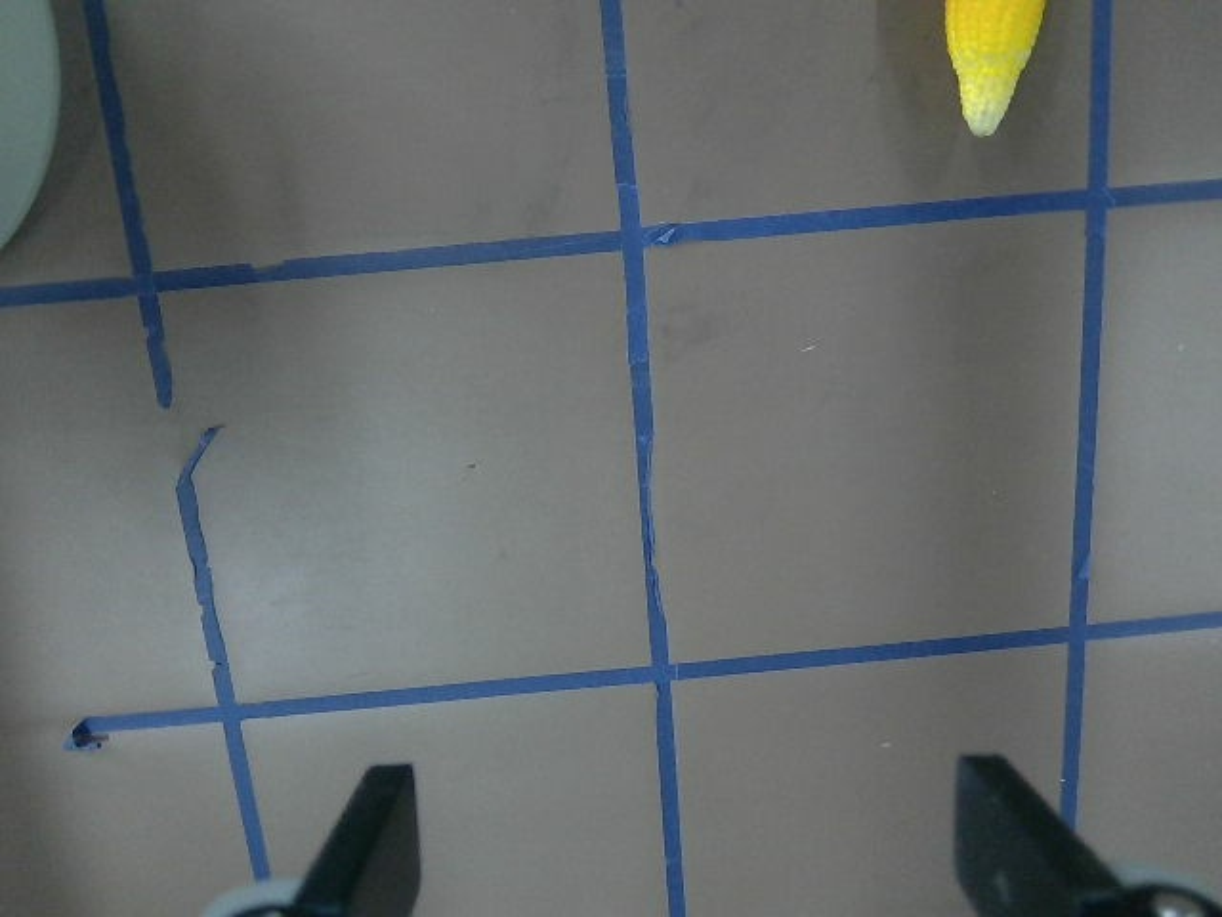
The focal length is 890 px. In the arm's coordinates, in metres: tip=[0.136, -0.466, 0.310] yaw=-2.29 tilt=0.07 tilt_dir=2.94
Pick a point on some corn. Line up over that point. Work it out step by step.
Corn: at (990, 33)
Where the gripper would land: (621, 471)
Error right in the image ≈ 0.169 m
Error up in the image ≈ 0.202 m
Image right, in the arm's axes = (cos(yaw), sin(yaw)) = (cos(-2.29), sin(-2.29)) = (-0.659, -0.752)
Image up, in the arm's axes = (-sin(yaw), cos(yaw)) = (0.752, -0.659)
Move = error right × image right + error up × image up = 0.169 × (-0.659, -0.752) + 0.202 × (0.752, -0.659) = (0.041, -0.260) m
New position = tip + move = (0.136, -0.466) + (0.041, -0.260) = (0.177, -0.726) m
Length of the move = √(0.041² + (-0.260)²) = 0.263 m
Already lined up (within 0.02 m)? 0.263 ≥ 0.02, so no
